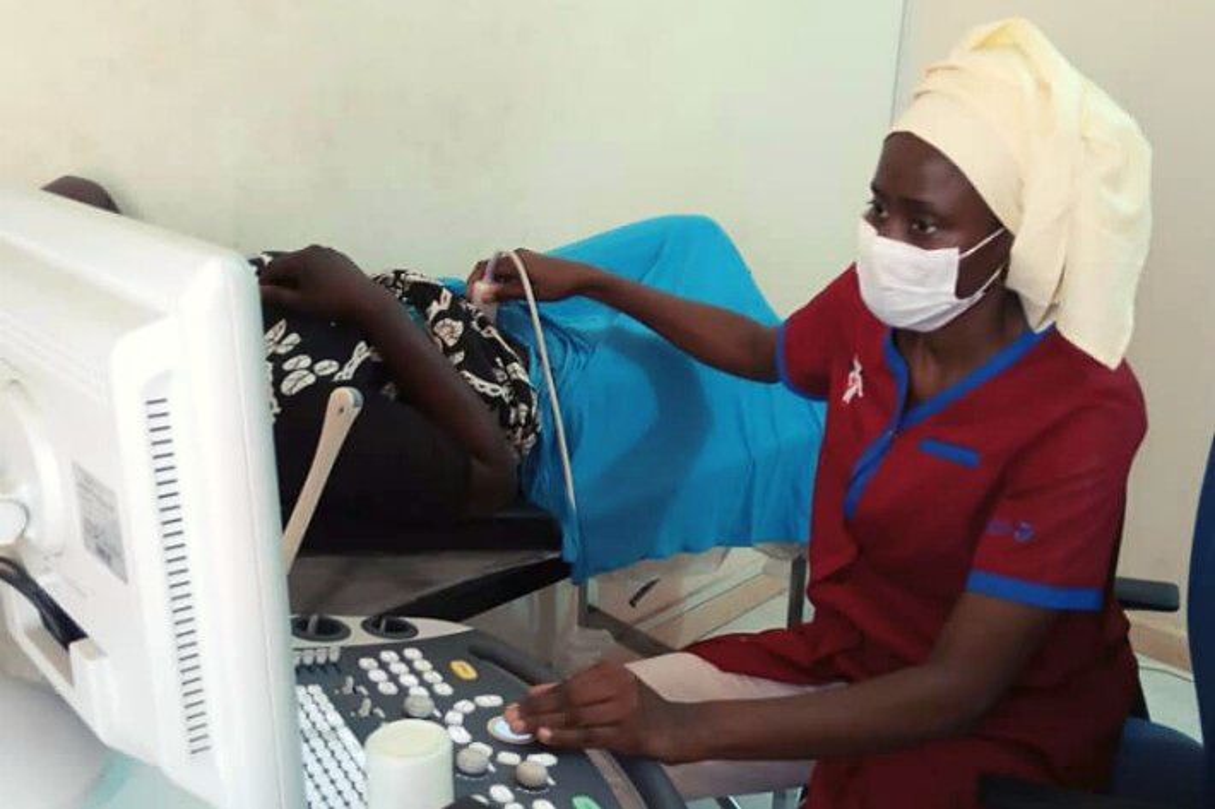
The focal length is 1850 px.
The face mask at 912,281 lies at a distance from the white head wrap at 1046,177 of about 0.2 m.
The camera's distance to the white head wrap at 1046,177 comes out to 1.8 m.
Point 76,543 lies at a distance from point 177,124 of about 1.2 m.
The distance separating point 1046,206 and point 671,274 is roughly 0.9 m.
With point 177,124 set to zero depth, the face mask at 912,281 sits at -0.5 m.
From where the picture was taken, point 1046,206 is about 1.8 m away.
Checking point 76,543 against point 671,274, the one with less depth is point 76,543.
